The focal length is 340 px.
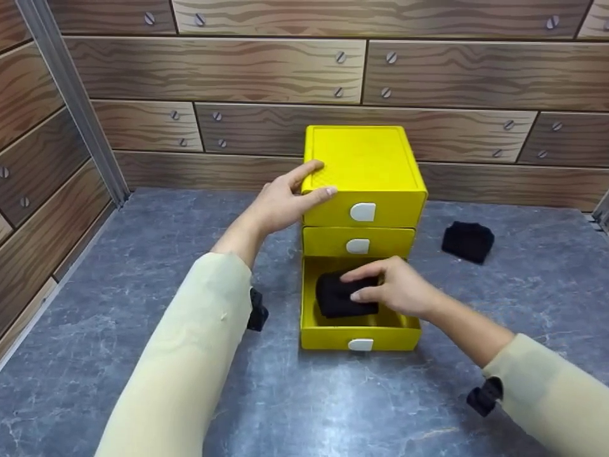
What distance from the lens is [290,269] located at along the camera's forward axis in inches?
27.12

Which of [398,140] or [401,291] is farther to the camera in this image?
[398,140]

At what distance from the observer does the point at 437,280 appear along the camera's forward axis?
0.673m

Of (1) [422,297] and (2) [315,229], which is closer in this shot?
(1) [422,297]

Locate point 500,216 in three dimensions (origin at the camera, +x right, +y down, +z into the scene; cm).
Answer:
(45.6, -2.8, 80.1)

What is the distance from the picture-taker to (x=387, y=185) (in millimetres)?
519

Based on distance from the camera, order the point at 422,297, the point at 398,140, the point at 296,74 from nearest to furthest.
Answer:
1. the point at 422,297
2. the point at 398,140
3. the point at 296,74

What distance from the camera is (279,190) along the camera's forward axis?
0.491 metres

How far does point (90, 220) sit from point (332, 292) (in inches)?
24.50

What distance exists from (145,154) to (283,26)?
44.8 centimetres

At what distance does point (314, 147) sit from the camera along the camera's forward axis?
598 millimetres

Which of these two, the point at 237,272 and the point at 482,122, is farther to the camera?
the point at 482,122

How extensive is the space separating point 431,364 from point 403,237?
20.4 cm

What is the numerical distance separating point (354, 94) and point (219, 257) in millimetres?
460

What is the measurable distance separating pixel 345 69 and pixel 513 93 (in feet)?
1.074

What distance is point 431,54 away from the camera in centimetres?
62.4

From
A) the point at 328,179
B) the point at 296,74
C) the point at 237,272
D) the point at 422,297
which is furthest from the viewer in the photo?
the point at 296,74

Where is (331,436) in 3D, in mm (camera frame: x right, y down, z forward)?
(37, 284, 477)

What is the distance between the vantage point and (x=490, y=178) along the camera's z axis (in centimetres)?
79.2

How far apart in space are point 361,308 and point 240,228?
0.235 metres

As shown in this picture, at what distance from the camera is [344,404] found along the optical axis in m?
0.508

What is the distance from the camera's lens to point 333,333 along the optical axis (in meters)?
0.541

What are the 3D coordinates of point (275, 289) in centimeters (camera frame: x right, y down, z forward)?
(-5.4, 11.5, 65.6)
